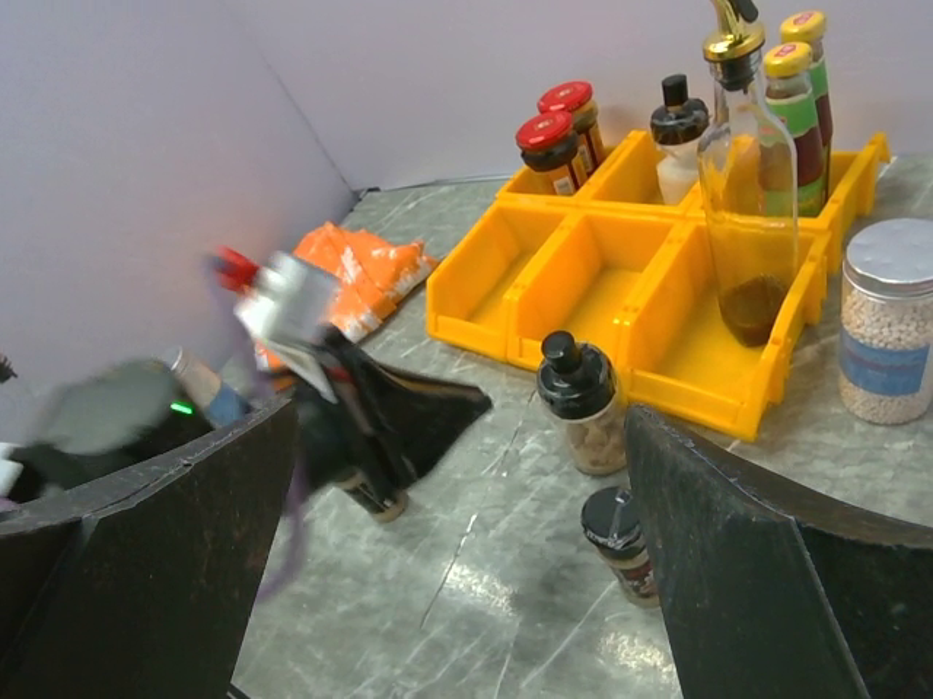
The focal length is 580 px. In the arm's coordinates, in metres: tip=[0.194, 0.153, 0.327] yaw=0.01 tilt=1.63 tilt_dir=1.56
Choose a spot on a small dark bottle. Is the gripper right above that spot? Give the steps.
Small dark bottle: pixel (578, 392)
Going straight down, the gripper lands at: (678, 695)
Error right in the picture ≈ -0.014 m
Error up in the picture ≈ 0.173 m
Picture right, in the arm's axes = (cos(yaw), sin(yaw)) = (cos(0.01), sin(0.01)) = (1.000, 0.010)
Picture up, in the arm's axes = (-sin(yaw), cos(yaw)) = (-0.010, 1.000)
Move = error right × picture right + error up × picture up = -0.014 × (1.000, 0.010) + 0.173 × (-0.010, 1.000) = (-0.016, 0.173) m
Target = tip + move = (0.194, 0.153) + (-0.016, 0.173) = (0.178, 0.326) m
Distance to move = √((-0.016)² + 0.173²) = 0.174 m
Lined up (within 0.02 m)? 0.174 ≥ 0.02, so no
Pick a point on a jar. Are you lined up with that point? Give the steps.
Jar: pixel (885, 377)
Going straight down, the gripper lands at: (678, 695)
Error right in the picture ≈ 0.184 m
Error up in the picture ≈ 0.161 m
Picture right, in the arm's axes = (cos(yaw), sin(yaw)) = (cos(0.01), sin(0.01)) = (1.000, 0.010)
Picture up, in the arm's axes = (-sin(yaw), cos(yaw)) = (-0.010, 1.000)
Move = error right × picture right + error up × picture up = 0.184 × (1.000, 0.010) + 0.161 × (-0.010, 1.000) = (0.182, 0.163) m
Target = tip + move = (0.194, 0.153) + (0.182, 0.163) = (0.376, 0.316) m
Distance to move = √(0.182² + 0.163²) = 0.244 m
Lined up (within 0.02 m)? 0.244 ≥ 0.02, so no
